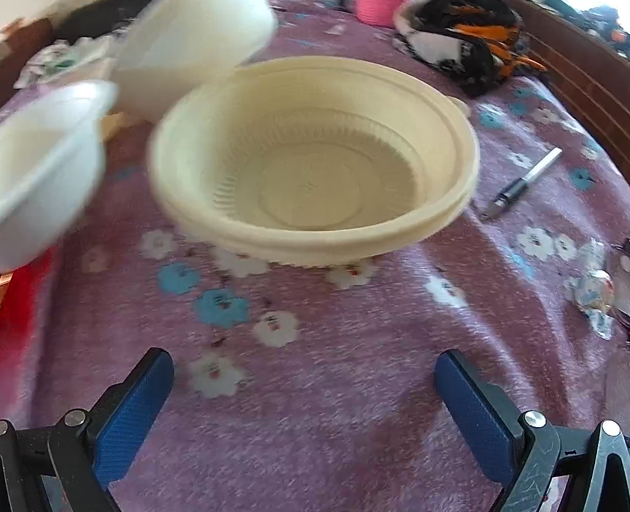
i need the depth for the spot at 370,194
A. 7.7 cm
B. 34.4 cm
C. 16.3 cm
C.
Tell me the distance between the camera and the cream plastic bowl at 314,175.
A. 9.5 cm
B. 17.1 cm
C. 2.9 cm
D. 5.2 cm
B.
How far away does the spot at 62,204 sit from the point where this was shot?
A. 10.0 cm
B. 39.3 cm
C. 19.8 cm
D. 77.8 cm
A.
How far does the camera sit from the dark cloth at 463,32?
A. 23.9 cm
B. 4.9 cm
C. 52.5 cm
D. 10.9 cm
A.
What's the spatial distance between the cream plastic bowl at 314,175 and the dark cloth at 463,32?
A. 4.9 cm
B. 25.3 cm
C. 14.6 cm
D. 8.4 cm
B.
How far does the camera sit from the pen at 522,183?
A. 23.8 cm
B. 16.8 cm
B.
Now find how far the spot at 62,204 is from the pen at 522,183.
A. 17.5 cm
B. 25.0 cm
B.
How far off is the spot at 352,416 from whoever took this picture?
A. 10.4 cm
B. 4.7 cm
A.
